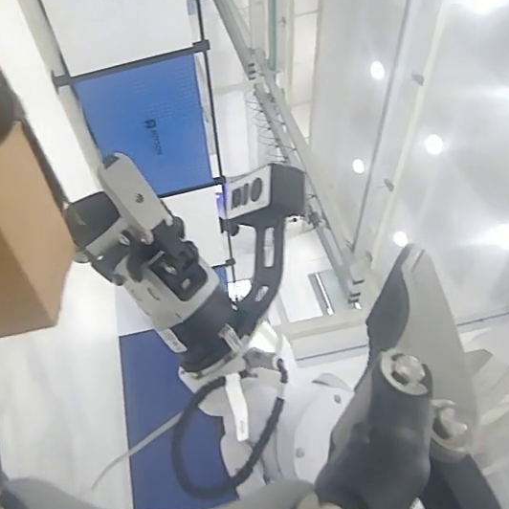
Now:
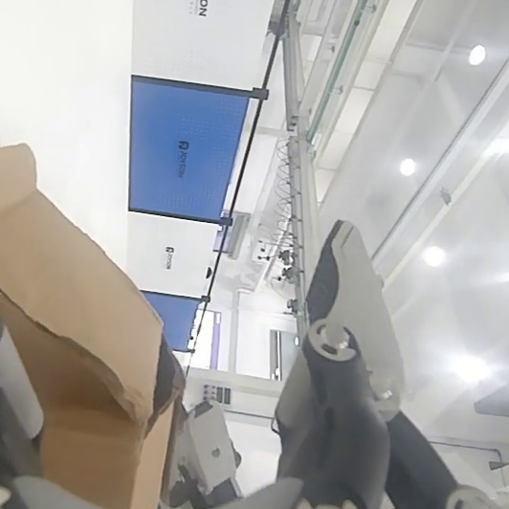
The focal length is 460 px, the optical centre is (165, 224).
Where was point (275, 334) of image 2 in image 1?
[314, 277]
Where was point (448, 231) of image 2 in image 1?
[436, 112]
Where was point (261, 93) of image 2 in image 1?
[202, 45]
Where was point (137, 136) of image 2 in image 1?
[107, 134]
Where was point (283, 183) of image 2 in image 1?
[264, 130]
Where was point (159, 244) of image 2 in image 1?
hidden
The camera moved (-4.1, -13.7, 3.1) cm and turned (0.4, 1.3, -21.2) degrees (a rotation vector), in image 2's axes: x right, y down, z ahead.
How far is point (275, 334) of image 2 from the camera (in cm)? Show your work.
Match in image 1: (314, 277)
Lens distortion: small
Without the rotation = (314, 277) rotated by (-0.4, -1.3, 21.2) degrees = (273, 328)
Shift in y = 328 - 334 = -6 px, too small to triangulate
Estimated depth ≈ 735.2 cm
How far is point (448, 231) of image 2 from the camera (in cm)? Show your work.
Match in image 1: (436, 112)
Lens distortion: too large to triangulate
Estimated depth ≈ 522.1 cm
